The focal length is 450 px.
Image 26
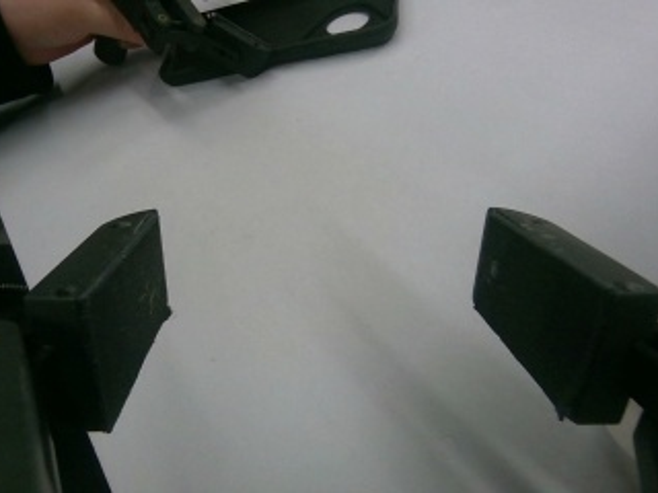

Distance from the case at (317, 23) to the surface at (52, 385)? Approx. 29.2 cm.
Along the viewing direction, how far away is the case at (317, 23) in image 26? Approx. 30.0 cm.
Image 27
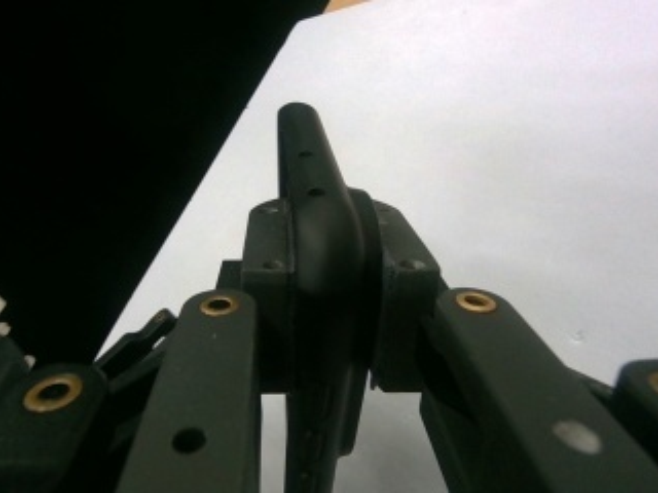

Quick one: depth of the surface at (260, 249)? Approx. 8.4 cm.
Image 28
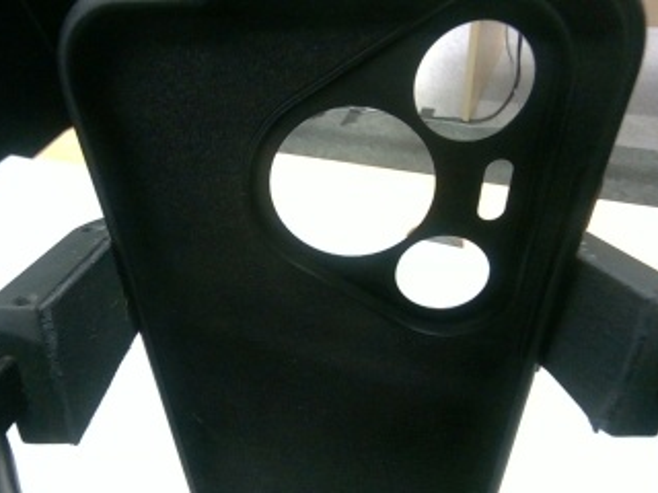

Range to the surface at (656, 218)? Approx. 37.7 cm.
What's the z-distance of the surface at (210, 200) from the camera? Approx. 6.9 cm.
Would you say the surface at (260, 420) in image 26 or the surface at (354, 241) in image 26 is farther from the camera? The surface at (354, 241) in image 26.
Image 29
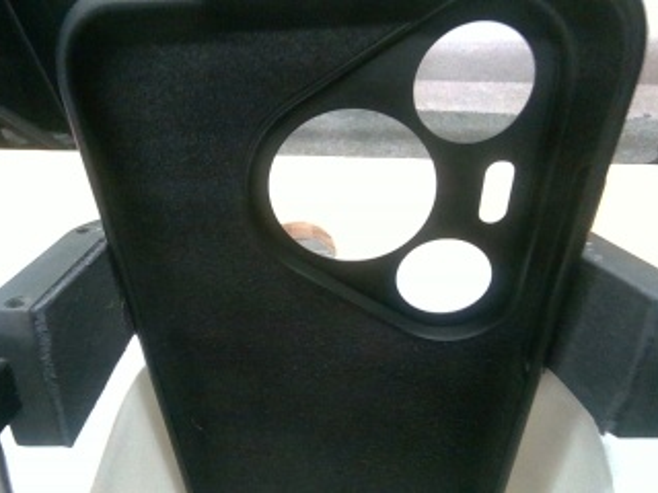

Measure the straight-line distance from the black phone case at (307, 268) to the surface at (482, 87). Approx. 153.3 cm.
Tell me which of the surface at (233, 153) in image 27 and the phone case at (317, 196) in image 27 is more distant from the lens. The surface at (233, 153) in image 27.
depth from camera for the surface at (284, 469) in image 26 Approx. 14.9 cm.
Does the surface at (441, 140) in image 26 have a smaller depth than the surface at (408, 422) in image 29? No.
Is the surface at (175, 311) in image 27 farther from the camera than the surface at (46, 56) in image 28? No.
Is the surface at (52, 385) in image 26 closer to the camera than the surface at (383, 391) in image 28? Yes.
